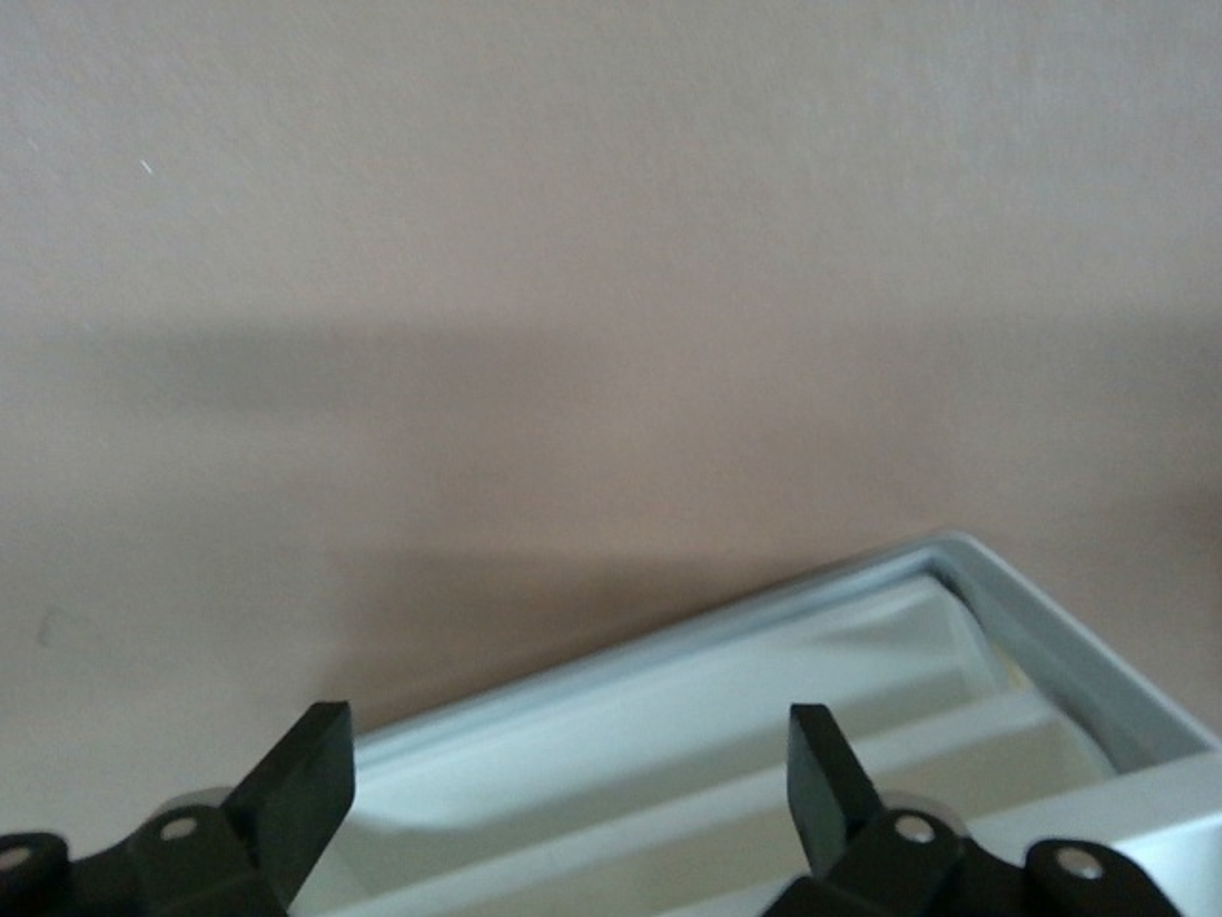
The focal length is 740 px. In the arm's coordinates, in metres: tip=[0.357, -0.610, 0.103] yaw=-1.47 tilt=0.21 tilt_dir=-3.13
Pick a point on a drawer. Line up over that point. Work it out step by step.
Drawer: at (764, 738)
Going straight down, the gripper lands at: (594, 547)
Error right in the image ≈ 0.061 m
Error up in the image ≈ -0.070 m
Image right, in the arm's axes = (cos(yaw), sin(yaw)) = (cos(-1.47), sin(-1.47)) = (0.101, -0.995)
Image up, in the arm's axes = (-sin(yaw), cos(yaw)) = (0.995, 0.101)
Move = error right × image right + error up × image up = 0.061 × (0.101, -0.995) + (-0.070) × (0.995, 0.101) = (-0.063, -0.068) m
Target = tip + move = (0.357, -0.610) + (-0.063, -0.068) = (0.294, -0.678) m
Length of the move = √((-0.063)² + (-0.068)²) = 0.093 m
Lined up before the move (within 0.02 m)? 0.093 ≥ 0.02, so no
